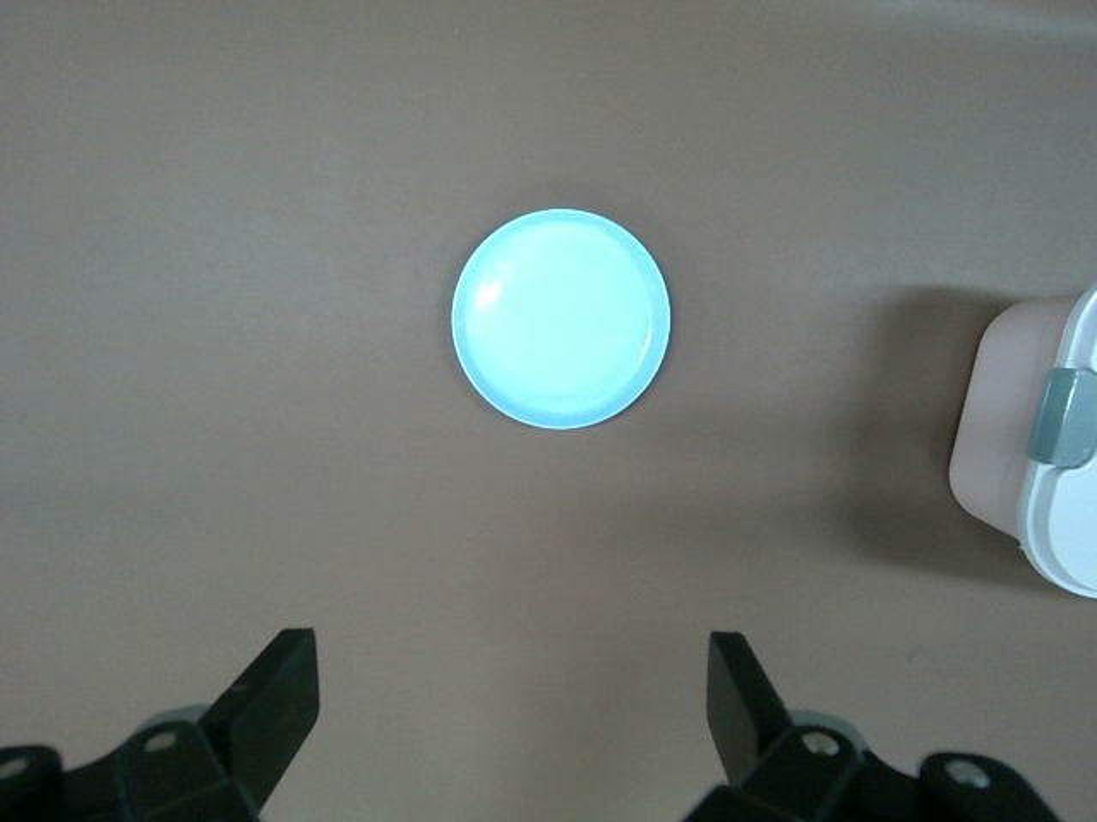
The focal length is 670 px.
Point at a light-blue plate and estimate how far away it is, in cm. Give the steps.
Pixel: (561, 303)
Edges: (561, 209), (561, 428)
Span in pixels = 428 - 209 = 219 px
True span ≈ 18.6 cm
Distance = focal length * true span / span in pixels = 670 * 18.6 / 219 = 56.9 cm
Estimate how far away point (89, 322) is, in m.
0.58
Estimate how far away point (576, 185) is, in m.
0.57
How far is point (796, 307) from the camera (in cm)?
58.1
